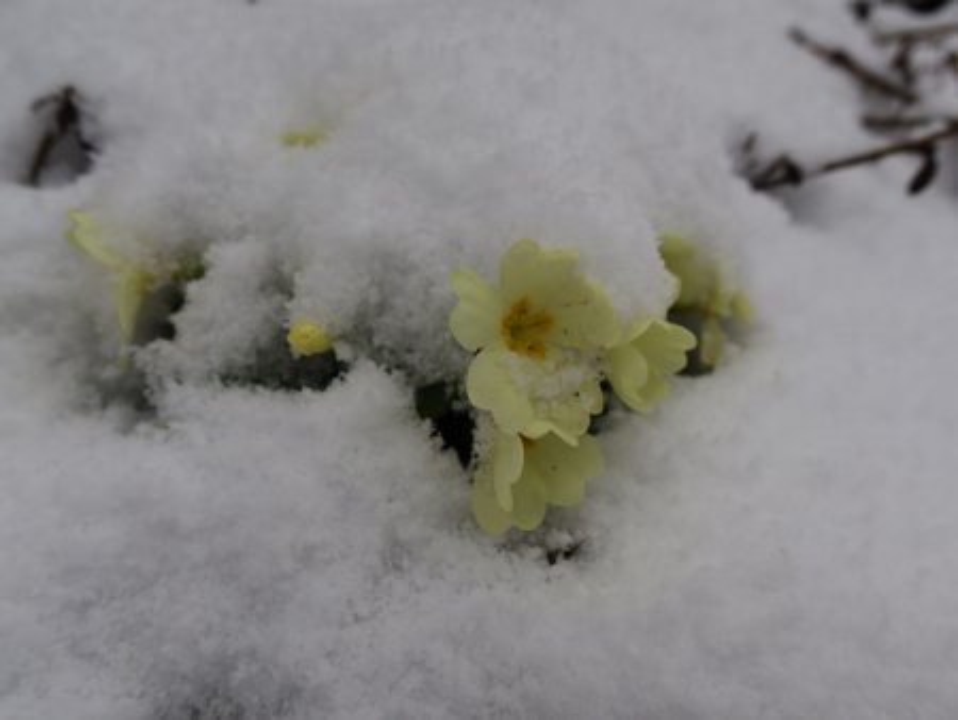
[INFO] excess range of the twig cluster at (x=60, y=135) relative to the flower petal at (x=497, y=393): 7.3 cm
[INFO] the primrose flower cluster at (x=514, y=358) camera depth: 22.6 cm
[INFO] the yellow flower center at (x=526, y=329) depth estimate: 23.1 cm
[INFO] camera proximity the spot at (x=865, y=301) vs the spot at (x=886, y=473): the spot at (x=886, y=473)
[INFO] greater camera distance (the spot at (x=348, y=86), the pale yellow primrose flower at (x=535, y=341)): the spot at (x=348, y=86)
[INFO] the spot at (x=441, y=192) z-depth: 24.4 cm
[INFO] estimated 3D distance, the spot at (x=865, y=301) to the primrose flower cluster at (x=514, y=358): 10.1 cm
